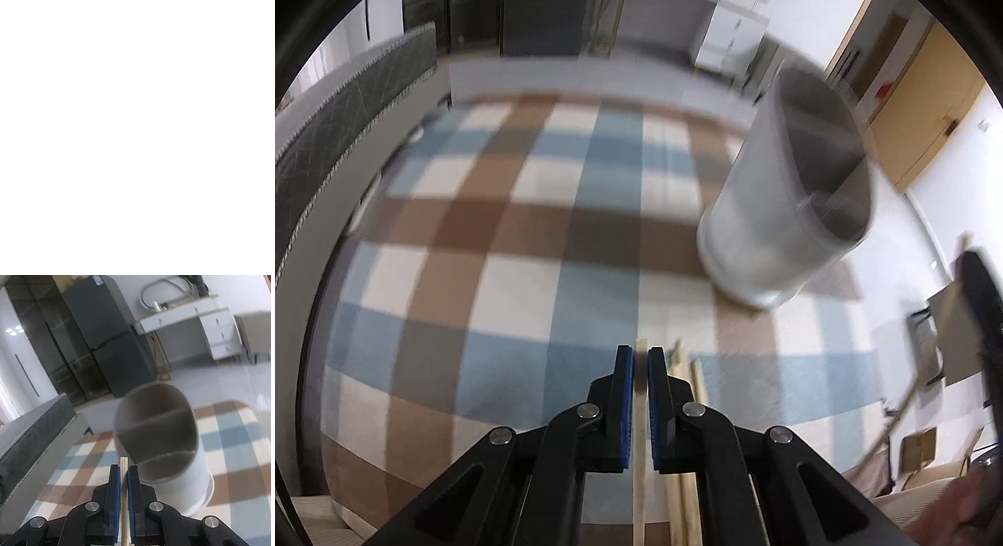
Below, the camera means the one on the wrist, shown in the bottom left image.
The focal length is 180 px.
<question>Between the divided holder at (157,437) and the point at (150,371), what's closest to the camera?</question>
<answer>the divided holder at (157,437)</answer>
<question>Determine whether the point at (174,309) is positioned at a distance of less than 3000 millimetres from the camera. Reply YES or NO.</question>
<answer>YES</answer>
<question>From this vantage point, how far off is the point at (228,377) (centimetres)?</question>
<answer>142.8 centimetres</answer>
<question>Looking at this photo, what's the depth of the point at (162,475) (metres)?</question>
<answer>0.215 metres</answer>
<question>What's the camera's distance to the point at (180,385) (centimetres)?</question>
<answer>169.2 centimetres</answer>
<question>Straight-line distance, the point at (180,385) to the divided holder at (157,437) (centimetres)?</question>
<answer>152.9 centimetres</answer>
